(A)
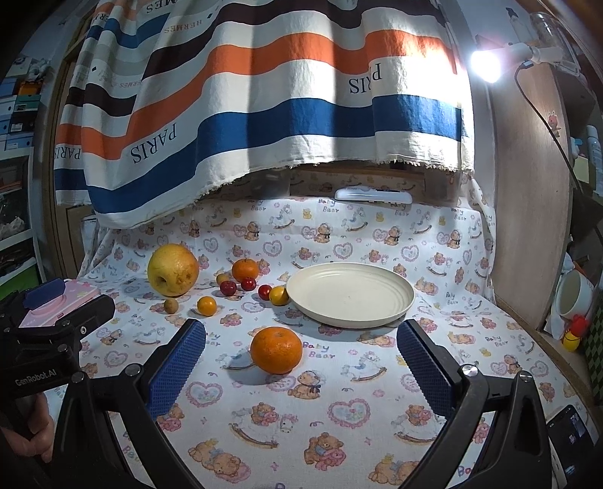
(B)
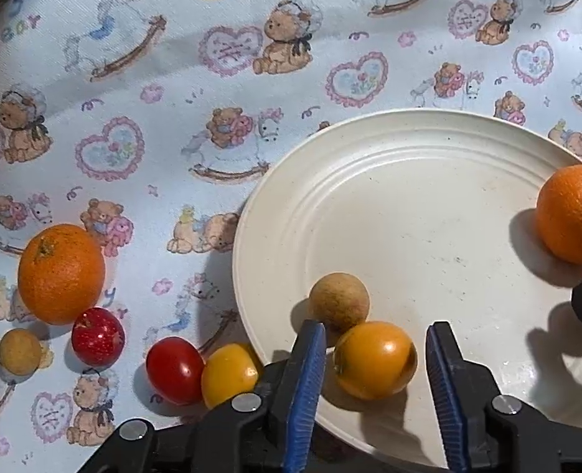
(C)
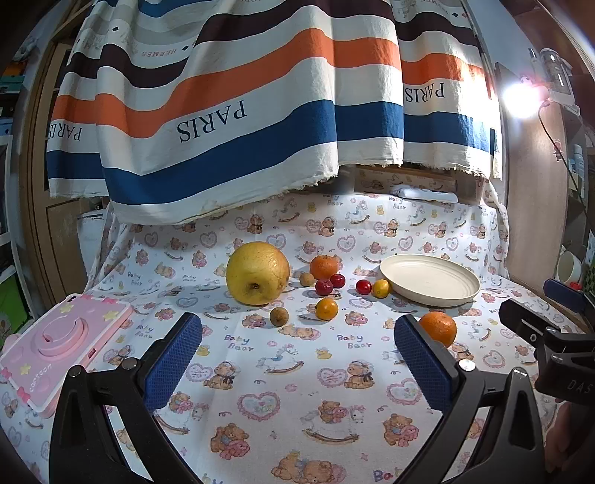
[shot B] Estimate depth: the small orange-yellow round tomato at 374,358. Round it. Approximately 11 centimeters.
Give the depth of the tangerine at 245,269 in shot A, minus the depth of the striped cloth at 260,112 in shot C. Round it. 9 centimeters.
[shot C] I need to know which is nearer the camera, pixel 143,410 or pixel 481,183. Pixel 143,410.
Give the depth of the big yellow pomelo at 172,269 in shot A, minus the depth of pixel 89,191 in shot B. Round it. 14 centimeters.
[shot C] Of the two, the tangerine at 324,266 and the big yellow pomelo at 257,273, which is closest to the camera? The big yellow pomelo.
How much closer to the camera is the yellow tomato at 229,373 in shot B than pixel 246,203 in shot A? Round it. 30 centimeters.
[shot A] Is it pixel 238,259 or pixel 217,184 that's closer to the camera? Pixel 217,184.
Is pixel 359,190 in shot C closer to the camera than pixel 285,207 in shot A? No.
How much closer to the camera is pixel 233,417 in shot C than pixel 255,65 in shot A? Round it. 16 centimeters.
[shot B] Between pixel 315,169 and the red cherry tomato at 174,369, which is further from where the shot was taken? Pixel 315,169.
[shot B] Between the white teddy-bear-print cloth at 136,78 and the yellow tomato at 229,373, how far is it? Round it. Approximately 13 centimeters.
